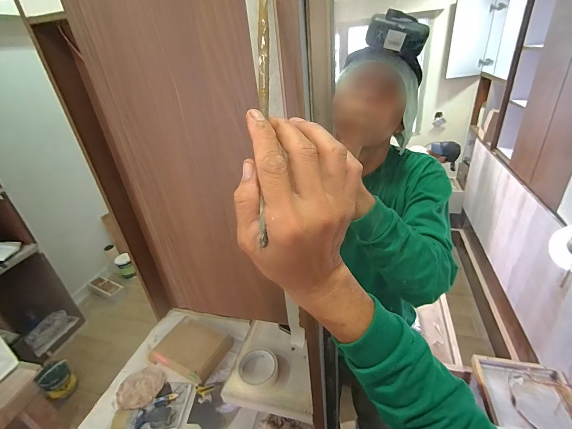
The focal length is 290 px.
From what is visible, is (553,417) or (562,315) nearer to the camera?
(553,417)

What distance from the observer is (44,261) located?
2299 mm

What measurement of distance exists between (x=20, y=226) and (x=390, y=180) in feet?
8.732

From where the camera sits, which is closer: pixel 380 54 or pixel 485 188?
pixel 380 54

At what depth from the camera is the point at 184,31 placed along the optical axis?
0.283m

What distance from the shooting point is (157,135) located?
35.1 centimetres

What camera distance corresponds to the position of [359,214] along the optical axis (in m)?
0.441

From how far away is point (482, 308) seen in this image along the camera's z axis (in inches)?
89.97

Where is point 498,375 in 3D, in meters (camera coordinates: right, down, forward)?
(1.008, 0.762, 1.396)

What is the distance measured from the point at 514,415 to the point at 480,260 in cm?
144.1

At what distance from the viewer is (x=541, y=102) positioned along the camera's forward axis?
1.703 meters

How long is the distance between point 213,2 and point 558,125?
1.970m

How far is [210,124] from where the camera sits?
0.323 meters

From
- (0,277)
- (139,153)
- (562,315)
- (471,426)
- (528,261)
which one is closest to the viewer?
(471,426)

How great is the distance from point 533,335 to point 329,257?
1.998m

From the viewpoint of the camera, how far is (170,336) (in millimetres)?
1319

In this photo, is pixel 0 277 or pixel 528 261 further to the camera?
pixel 0 277

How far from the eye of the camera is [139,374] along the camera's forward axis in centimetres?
123.6

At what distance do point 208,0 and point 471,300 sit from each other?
2.802 meters

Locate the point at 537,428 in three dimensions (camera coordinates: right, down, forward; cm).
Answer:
(101.8, 86.4, 119.1)

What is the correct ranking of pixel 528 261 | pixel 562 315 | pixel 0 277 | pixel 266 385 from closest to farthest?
1. pixel 266 385
2. pixel 562 315
3. pixel 528 261
4. pixel 0 277

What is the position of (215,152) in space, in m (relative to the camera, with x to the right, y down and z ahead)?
(-0.082, -0.072, 0.341)

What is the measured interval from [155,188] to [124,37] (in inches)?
6.67
